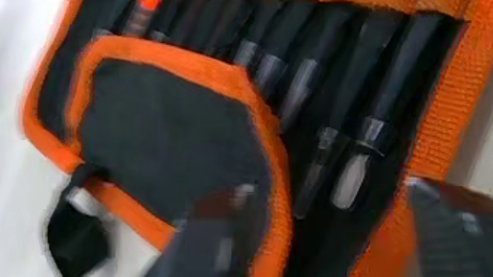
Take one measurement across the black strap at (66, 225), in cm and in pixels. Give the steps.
Actual size: about 1.8 cm
Endpoints: (47, 228), (100, 220)
Size in pixels = sqrt((100 - 47)^2 + (228 - 220)^2) = 54 px
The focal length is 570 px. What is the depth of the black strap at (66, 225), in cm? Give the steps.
Depth = focal length * actual size / size in pixels = 570 * 1.8 / 54 = 19.0 cm
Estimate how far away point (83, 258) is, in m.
0.191
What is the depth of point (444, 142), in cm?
11.7
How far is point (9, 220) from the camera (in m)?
0.253
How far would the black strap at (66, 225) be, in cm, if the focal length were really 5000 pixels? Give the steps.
Depth = focal length * actual size / size in pixels = 5000 * 1.8 / 54 = 166.7 cm
